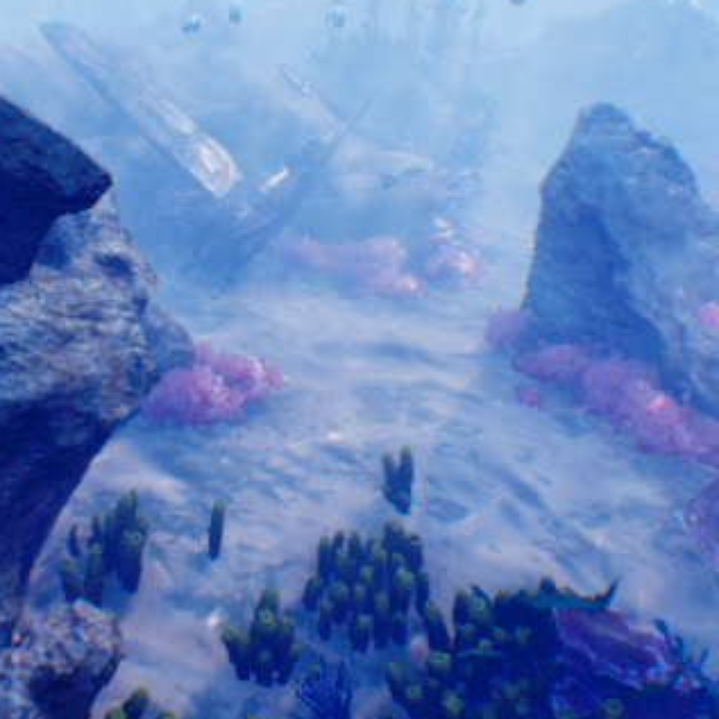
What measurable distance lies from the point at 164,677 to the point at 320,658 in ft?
4.41

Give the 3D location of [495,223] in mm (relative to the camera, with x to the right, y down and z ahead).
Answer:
(3964, -4216, 22231)

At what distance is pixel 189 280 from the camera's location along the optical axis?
47.4 ft

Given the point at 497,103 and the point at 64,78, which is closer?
the point at 64,78

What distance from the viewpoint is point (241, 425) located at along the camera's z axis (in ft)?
30.9

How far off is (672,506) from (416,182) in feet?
35.0

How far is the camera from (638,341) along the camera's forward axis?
11.1 m

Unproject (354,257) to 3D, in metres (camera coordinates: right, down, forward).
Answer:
(-0.15, -2.28, 15.72)

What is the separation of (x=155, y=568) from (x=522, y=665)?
325cm

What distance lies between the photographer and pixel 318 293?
1469cm

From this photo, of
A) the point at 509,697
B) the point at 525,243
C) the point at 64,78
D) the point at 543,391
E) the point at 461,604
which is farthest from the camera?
the point at 525,243

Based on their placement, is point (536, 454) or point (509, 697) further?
point (536, 454)

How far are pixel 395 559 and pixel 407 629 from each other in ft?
1.91

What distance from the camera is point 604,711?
6.07 m

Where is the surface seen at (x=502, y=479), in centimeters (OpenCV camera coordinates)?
(155, 127, 906)

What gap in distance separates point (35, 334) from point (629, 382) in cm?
763

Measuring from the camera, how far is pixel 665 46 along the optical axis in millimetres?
29385

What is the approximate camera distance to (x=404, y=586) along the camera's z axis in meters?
6.93

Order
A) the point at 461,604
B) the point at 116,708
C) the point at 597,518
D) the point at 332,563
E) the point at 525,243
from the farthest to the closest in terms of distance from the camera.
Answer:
1. the point at 525,243
2. the point at 597,518
3. the point at 332,563
4. the point at 461,604
5. the point at 116,708

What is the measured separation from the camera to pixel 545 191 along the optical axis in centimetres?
1129

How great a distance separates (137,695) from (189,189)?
1210cm

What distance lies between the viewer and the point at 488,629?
659cm

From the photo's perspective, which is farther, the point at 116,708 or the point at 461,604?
the point at 461,604
